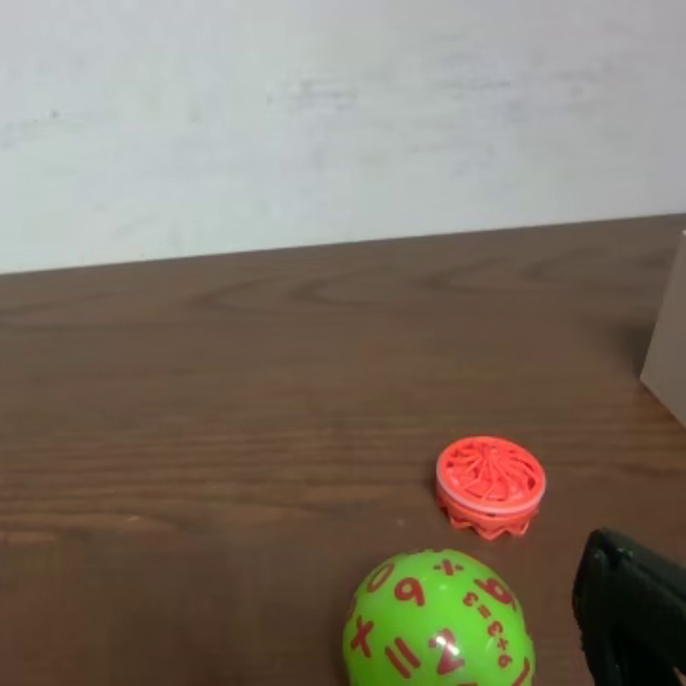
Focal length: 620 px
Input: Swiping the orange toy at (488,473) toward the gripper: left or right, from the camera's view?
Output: left
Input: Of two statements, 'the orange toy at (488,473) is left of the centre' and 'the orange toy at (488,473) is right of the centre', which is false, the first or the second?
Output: the first
